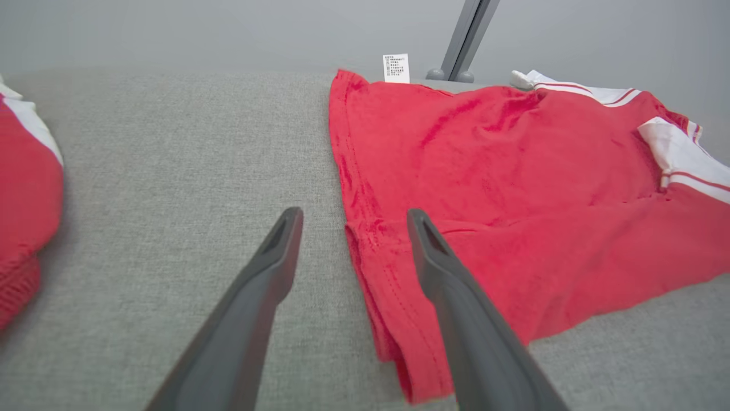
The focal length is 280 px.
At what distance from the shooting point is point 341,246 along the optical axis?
0.530ft

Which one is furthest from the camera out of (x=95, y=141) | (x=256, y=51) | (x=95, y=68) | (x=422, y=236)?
(x=256, y=51)

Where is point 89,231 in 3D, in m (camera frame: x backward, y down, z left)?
(-0.151, 0.018, 0.153)

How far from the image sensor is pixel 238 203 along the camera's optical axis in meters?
0.172

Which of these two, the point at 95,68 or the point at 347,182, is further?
the point at 95,68

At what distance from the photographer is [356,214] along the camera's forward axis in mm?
171

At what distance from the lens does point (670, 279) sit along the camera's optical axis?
17.1 centimetres

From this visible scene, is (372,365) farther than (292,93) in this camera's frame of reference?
No

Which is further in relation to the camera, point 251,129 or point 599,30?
point 599,30

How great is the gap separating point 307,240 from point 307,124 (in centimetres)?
11.0

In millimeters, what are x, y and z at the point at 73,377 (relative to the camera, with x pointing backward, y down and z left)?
(-112, 77, 125)

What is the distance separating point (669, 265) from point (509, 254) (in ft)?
0.386

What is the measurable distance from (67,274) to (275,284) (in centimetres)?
14.1

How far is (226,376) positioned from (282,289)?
0.095 ft

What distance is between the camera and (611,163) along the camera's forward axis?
0.241 meters

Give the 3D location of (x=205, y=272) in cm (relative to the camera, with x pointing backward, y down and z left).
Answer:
(-14.5, 3.8, 8.2)

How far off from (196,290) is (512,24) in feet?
2.178

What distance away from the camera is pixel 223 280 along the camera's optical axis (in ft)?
0.468

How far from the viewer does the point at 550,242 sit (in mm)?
169

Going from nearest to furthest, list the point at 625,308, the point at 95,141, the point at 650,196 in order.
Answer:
the point at 625,308
the point at 95,141
the point at 650,196

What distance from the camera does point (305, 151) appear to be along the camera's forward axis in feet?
0.682

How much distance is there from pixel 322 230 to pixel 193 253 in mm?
70

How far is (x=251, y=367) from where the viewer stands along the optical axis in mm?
62
